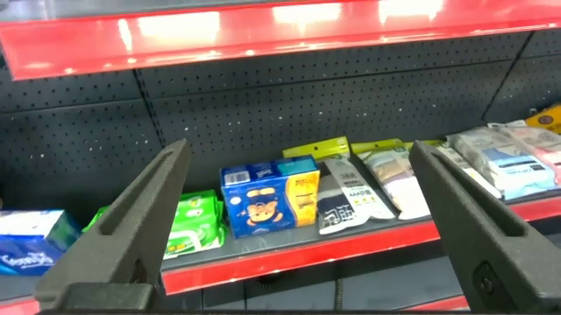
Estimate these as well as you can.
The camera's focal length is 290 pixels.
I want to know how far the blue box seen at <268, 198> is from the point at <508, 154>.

roughly 558 millimetres

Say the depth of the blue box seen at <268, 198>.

roughly 482 millimetres

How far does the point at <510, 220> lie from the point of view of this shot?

roughly 83 millimetres

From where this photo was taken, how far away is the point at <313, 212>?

roughly 536 millimetres

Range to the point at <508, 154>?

roughly 637 millimetres

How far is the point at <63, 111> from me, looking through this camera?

roughly 536 millimetres

